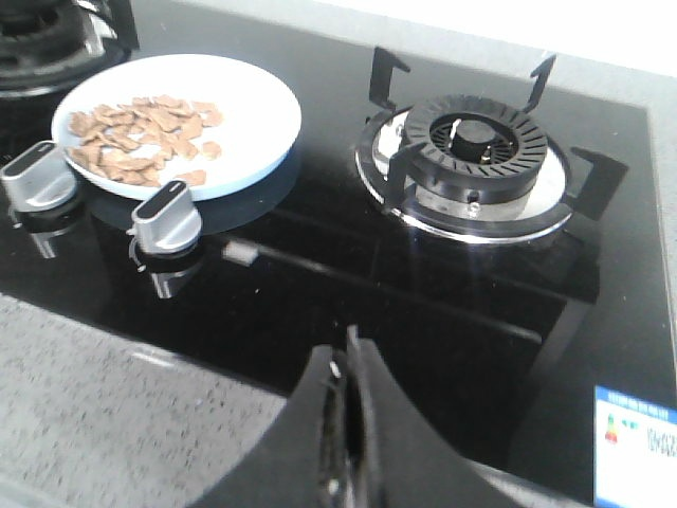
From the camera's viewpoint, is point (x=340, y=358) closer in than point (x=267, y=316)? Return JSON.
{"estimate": true}
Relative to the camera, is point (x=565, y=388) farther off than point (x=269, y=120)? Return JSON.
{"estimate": false}
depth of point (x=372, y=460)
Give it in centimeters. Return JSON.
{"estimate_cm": 7.1}
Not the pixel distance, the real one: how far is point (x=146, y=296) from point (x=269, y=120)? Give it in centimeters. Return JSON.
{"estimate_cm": 19.5}
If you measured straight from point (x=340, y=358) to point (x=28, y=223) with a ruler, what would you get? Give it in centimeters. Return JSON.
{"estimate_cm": 32.1}
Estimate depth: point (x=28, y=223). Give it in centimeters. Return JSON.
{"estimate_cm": 34.9}
